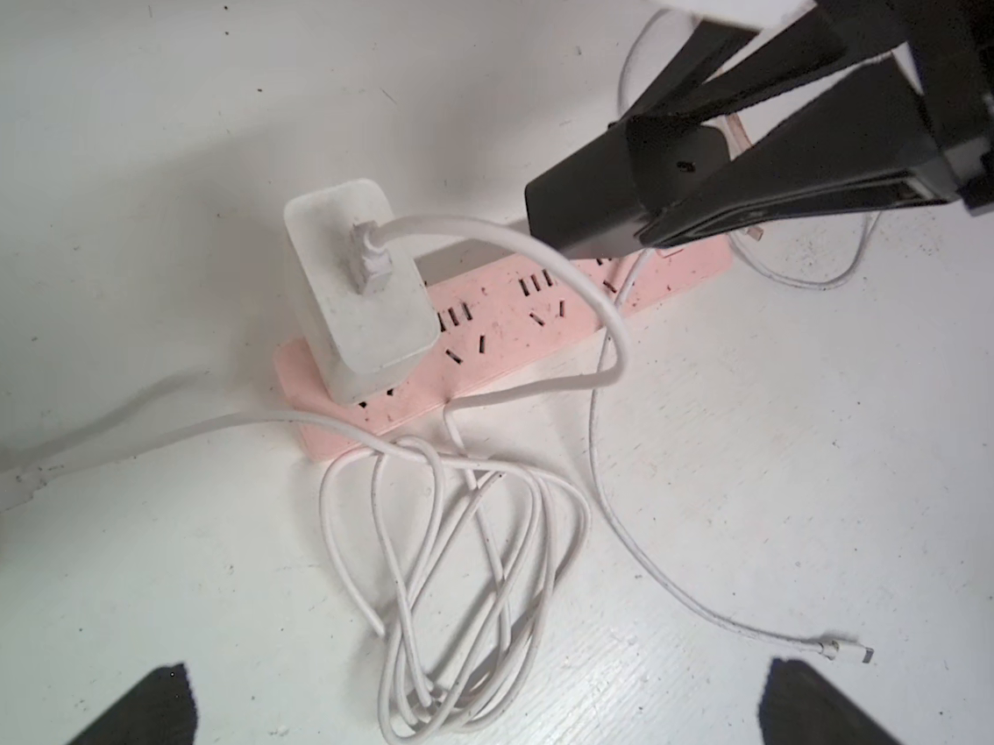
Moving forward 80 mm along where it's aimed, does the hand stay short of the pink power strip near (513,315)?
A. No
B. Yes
B

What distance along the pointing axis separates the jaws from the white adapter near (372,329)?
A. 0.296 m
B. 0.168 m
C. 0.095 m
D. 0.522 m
C

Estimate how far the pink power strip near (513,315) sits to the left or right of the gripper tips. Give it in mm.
13 mm right

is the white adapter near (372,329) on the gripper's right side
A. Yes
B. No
B

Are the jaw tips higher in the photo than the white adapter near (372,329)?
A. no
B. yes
A

